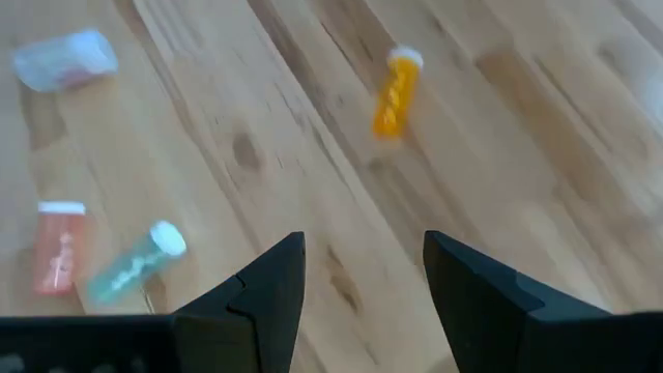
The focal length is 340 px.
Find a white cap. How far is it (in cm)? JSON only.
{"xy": [164, 233], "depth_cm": 23.7}
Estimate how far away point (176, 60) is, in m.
0.28
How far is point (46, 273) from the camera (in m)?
0.24
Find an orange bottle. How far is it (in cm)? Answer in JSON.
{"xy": [60, 227], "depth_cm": 24.6}
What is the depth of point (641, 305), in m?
0.23
